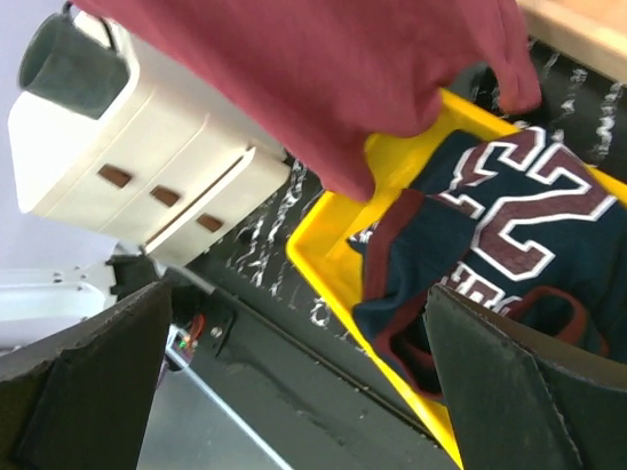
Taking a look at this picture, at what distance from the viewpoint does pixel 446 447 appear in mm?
364

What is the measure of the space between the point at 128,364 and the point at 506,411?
0.09 m

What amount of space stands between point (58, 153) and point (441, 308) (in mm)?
567

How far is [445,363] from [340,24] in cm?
25.8

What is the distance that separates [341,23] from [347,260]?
29.8 centimetres

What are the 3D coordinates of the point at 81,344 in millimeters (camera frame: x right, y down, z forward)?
(-47, 22, 89)

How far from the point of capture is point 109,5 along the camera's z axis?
26.6 cm

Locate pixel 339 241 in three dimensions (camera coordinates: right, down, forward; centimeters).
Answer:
(3.2, 0.8, 55.9)

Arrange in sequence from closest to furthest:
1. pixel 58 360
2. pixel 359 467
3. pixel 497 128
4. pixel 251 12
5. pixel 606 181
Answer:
pixel 58 360, pixel 251 12, pixel 606 181, pixel 497 128, pixel 359 467

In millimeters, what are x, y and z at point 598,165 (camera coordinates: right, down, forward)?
(260, -64, 411)

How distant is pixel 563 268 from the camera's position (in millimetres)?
325

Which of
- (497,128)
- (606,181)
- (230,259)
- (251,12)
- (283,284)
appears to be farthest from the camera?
(230,259)

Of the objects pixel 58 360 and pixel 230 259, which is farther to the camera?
pixel 230 259

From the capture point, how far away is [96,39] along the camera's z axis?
1.605ft

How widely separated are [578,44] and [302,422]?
485 mm

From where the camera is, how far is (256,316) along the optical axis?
0.61 metres

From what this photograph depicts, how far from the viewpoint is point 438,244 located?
334 millimetres

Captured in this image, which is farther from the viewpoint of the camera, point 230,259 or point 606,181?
point 230,259

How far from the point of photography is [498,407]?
9.4 centimetres

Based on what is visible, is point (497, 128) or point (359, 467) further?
point (359, 467)

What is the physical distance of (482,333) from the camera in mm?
100

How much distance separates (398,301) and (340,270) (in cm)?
20.2

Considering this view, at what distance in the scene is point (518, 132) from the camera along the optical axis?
1.221 ft
